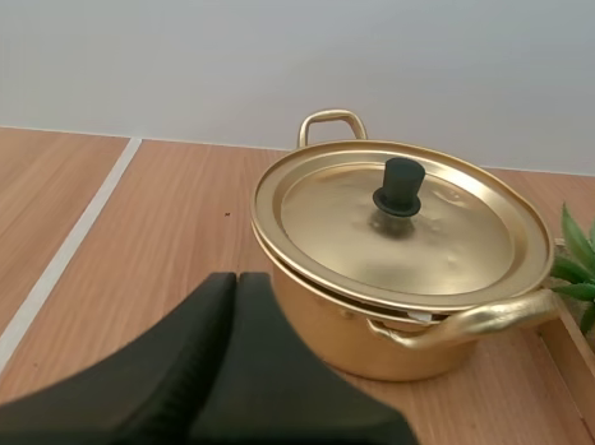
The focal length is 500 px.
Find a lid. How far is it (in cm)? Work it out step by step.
Position in the image: (342, 212)
Edge pixels: (268, 170), (536, 285)
Size in the image = sqrt((536 - 268)**2 + (285 - 170)**2) = 292 px
Real size ~ 16.6 cm
Distance from the camera = focal length * real size / size in the image = 500 * 16.6 / 292 = 28.4 cm
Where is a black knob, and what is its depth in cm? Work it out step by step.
Position in the image: (396, 199)
Edge pixels: (395, 216), (402, 159)
Size in the image = sqrt((402 - 395)**2 + (216 - 159)**2) = 57 px
Real size ~ 3.2 cm
Distance from the camera = focal length * real size / size in the image = 500 * 3.2 / 57 = 28.1 cm
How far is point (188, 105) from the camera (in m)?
0.479
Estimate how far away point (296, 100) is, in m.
0.473
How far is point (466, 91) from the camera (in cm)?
46.3
